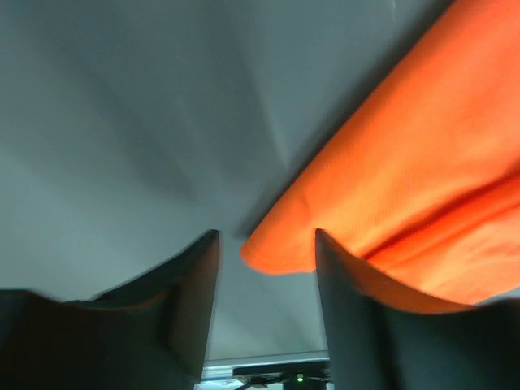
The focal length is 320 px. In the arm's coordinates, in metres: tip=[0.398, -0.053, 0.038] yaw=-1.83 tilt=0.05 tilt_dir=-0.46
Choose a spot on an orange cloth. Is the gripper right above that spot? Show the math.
Orange cloth: pixel (414, 184)
Where the gripper would land: (266, 198)
Error right in the picture ≈ 0.067 m
Error up in the picture ≈ 0.020 m
Picture right, in the arm's axes = (cos(yaw), sin(yaw)) = (cos(-1.83), sin(-1.83)) = (-0.256, -0.967)
Picture up, in the arm's axes = (-sin(yaw), cos(yaw)) = (0.967, -0.256)
Move = error right × picture right + error up × picture up = 0.067 × (-0.256, -0.967) + 0.020 × (0.967, -0.256) = (0.002, -0.070) m
Target = tip + move = (0.398, -0.053) + (0.002, -0.070) = (0.400, -0.123) m
Length of the move = √(0.002² + (-0.070)²) = 0.070 m
Lined up (within 0.02 m)? 0.070 ≥ 0.02, so no
